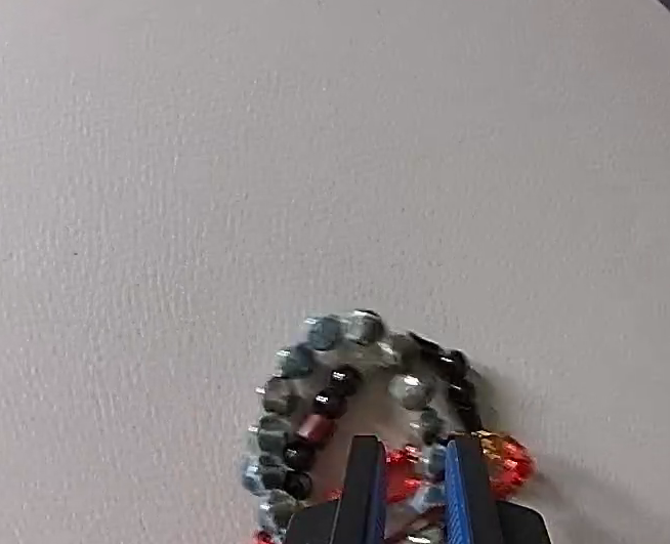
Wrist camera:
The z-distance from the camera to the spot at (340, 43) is 0.173 metres.
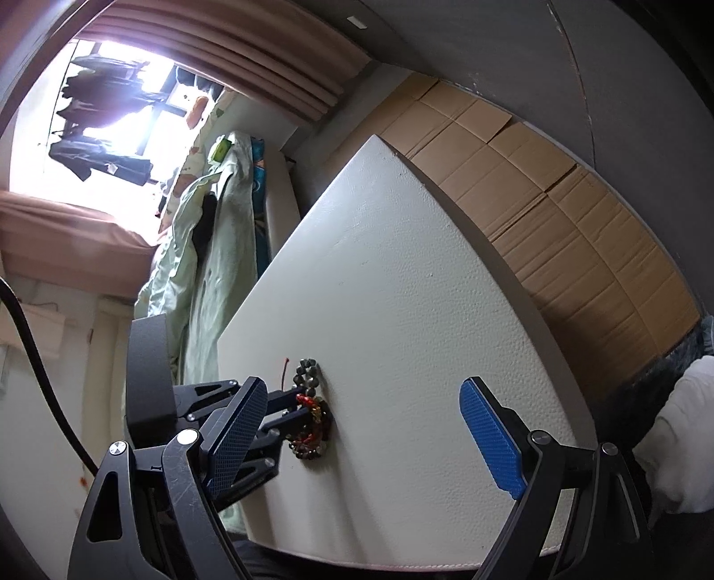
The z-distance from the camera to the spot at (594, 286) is 0.392 metres.
